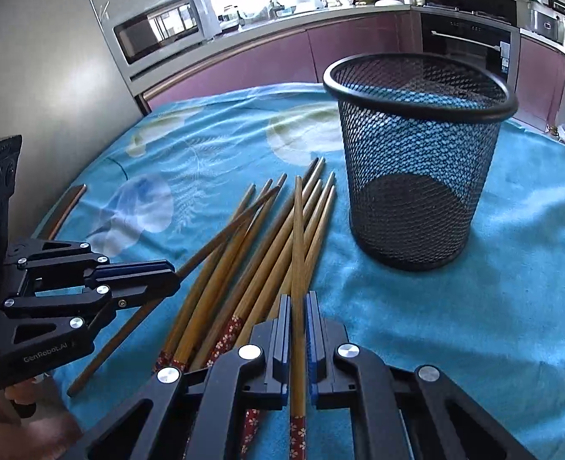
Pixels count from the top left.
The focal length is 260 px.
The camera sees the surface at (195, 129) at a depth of 343 millimeters.
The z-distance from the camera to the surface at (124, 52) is 606 millimeters.
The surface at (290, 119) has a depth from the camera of 285 millimeters.
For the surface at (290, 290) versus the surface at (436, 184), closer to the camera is the surface at (436, 184).
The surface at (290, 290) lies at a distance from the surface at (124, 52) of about 958 millimeters.
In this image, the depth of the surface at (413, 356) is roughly 104 millimeters.
